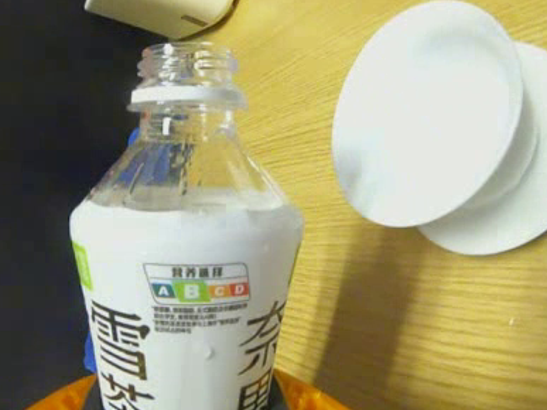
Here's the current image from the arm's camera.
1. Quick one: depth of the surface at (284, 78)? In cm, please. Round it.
Roughly 34 centimeters
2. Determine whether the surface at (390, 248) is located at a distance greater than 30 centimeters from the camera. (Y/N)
N
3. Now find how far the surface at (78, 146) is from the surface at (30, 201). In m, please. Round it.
Roughly 0.11 meters
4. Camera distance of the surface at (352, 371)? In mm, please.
Roughly 185 millimeters
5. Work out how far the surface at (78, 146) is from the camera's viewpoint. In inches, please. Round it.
Roughly 22 inches
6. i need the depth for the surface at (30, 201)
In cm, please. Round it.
Roughly 53 centimeters
